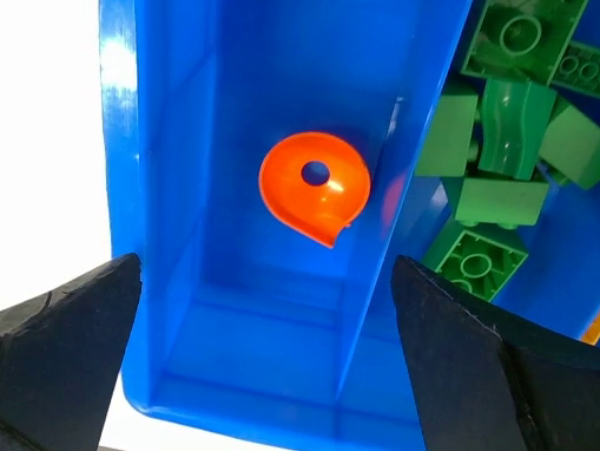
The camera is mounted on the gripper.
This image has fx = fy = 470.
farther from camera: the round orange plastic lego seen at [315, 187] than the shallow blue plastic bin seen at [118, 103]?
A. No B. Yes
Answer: B
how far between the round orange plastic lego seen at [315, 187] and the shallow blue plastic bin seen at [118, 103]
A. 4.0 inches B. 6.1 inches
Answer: A
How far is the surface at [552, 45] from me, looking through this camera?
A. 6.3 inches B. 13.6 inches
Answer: A
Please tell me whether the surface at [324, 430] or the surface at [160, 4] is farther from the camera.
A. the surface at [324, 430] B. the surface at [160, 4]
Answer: A
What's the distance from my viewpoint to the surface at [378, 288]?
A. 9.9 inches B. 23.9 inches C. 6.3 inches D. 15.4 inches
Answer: A
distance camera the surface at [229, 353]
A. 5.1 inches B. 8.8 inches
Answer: B
